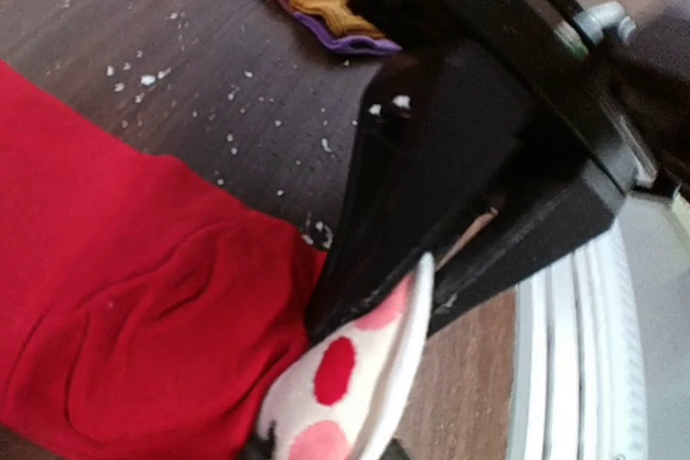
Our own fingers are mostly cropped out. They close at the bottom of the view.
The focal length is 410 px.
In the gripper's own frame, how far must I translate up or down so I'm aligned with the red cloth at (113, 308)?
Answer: Up 1.4 in
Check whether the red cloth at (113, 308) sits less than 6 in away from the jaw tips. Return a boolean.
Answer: True
